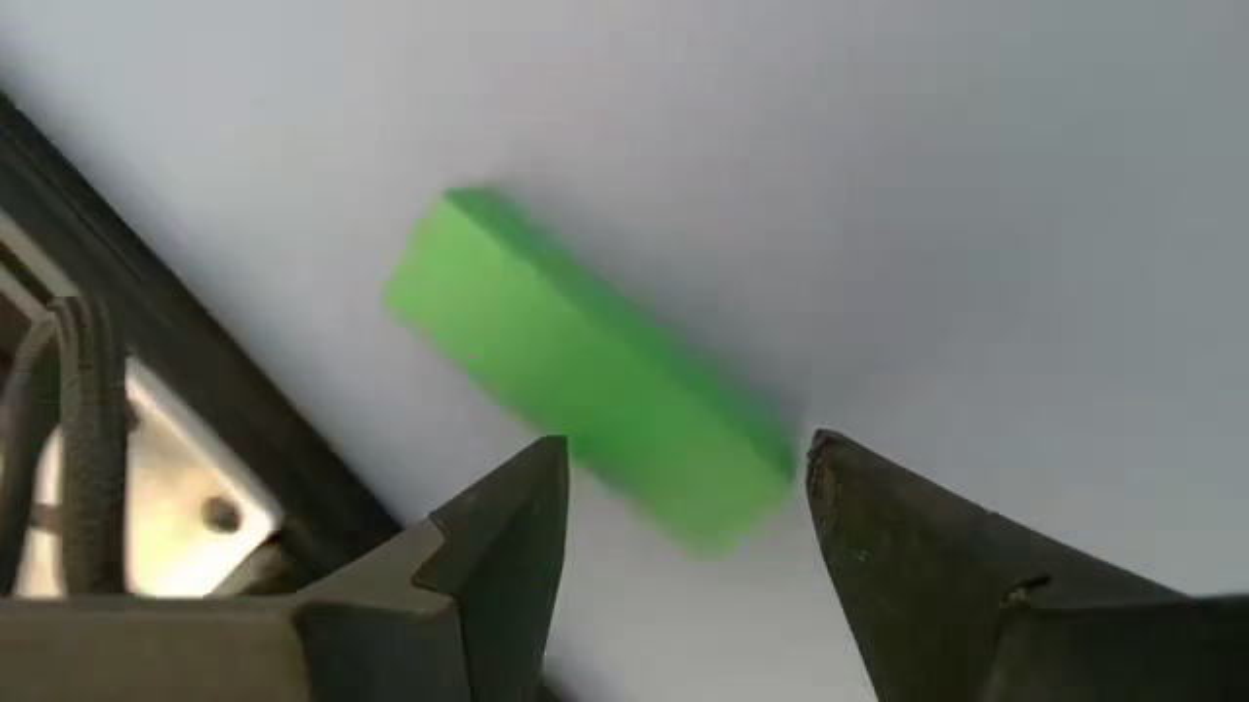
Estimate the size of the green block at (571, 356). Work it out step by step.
Real span: about 7.3 cm
Endpoints: (417, 227), (757, 513)
Span in the image = sqrt((757 - 417)^2 + (513 - 227)^2) = 444 px
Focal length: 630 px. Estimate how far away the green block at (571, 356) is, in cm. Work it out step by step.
Distance from the camera = focal length * real span / span in the image = 630 * 7.3 / 444 = 10.4 cm
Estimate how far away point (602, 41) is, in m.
0.092
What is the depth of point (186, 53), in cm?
11.0
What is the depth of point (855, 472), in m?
0.087
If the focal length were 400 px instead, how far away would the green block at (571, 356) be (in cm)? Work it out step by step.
Distance from the camera = focal length * real span / span in the image = 400 * 7.3 / 444 = 6.6 cm
